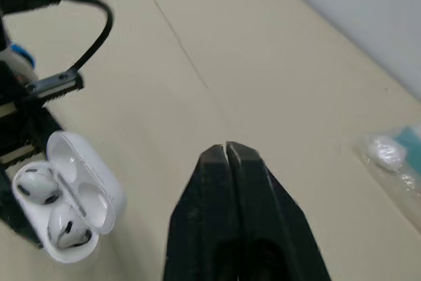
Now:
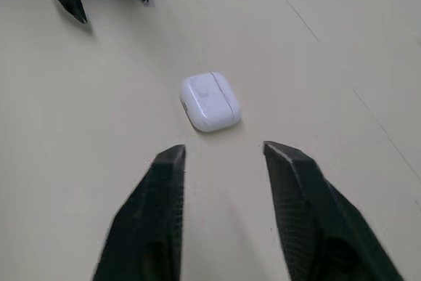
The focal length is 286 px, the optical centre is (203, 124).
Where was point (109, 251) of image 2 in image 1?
on the gripper
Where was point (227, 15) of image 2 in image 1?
[158, 141]
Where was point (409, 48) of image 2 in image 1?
[336, 155]
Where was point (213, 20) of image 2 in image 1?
[143, 149]
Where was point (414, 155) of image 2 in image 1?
[339, 280]
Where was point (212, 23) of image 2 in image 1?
[142, 152]
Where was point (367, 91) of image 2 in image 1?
hidden
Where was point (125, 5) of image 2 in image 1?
hidden
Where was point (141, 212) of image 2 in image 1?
on the gripper
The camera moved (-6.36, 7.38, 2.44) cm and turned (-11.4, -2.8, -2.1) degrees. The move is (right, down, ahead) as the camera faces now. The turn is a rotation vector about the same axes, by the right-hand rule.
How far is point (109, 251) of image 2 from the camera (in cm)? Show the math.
Match in image 1: it moves with the camera, so can't triangulate
Depth ≈ 5.9 cm
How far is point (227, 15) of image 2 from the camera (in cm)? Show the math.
Match in image 1: (158, 141)
Lens distortion: small
Corrected for the turn = (158, 141) rotated by (11.4, 2.8, 2.1) degrees = (172, 82)
Shift in y = 82 − 15 = 67 px
Pixels from centre = 82 − 124 = -42 px
Depth = (focal length × move down − pixels from centre × move ahead) / shift = (286 × 7.38 − (-42) × 2.44) / 67 = (2110.68 − (-102.48)) / 67 = 2213.16 / 67 = 33.0 cm
